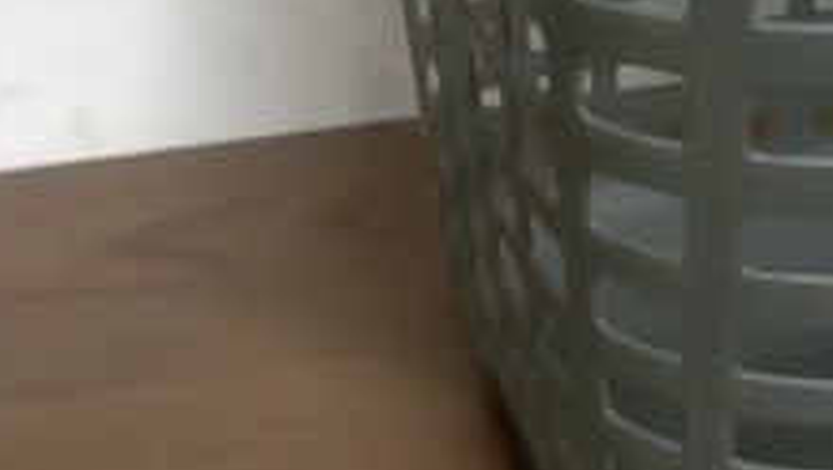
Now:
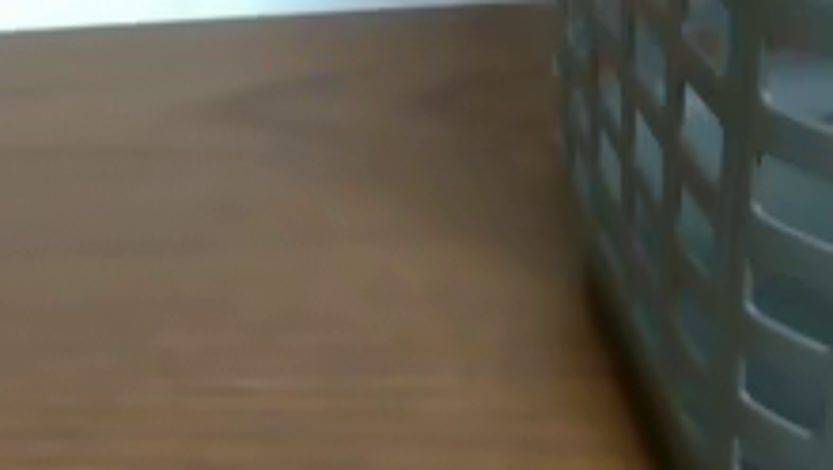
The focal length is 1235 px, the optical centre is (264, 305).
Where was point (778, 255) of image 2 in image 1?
[623, 365]
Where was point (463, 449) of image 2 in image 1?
out of view
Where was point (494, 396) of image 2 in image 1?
out of view
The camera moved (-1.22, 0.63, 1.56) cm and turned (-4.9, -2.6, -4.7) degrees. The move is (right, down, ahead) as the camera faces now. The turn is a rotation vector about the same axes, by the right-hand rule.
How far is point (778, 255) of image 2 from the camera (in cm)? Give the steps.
In image 1: (623, 365)
Lens distortion: small
Corrected for the turn = (623, 365) rotated by (4.9, 2.6, 4.7) degrees = (682, 291)
Parallax in x = 682 − 778 = -96 px
Pixels from centre = 682 − 264 = 418 px
Depth = (focal length × move right − pixels from centre × move ahead) / parallax = (1235 × (-1.22) − 418 × 1.56) / (-96) = (-1506.7 − 652.08) / (-96) = -2158.78 / (-96) = 22.5 cm
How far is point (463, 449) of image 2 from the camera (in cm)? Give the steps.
In image 1: out of view, so can't triangulate
Depth ≈ 34.5 cm
